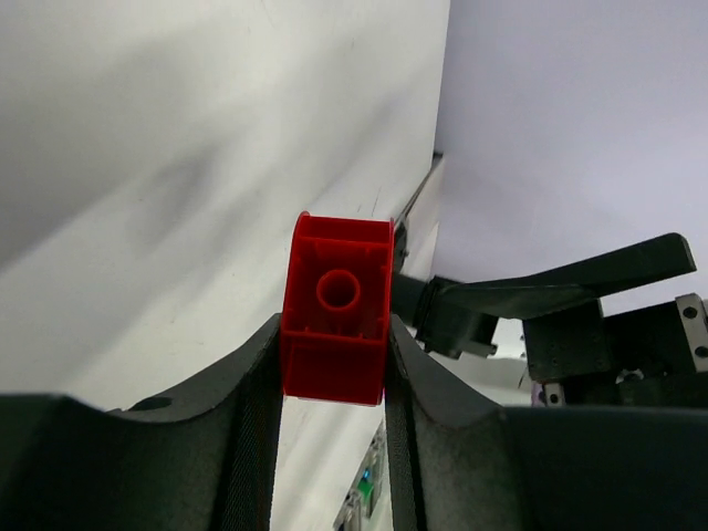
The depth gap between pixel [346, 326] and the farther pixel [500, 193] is 57.4 cm.
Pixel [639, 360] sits 22.8 cm from the camera.
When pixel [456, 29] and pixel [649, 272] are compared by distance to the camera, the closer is pixel [649, 272].
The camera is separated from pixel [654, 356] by 22.3 cm.
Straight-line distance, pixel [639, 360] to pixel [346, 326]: 18.7 cm.
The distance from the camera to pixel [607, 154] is 59.0 cm.
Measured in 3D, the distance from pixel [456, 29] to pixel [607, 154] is 26.8 cm.
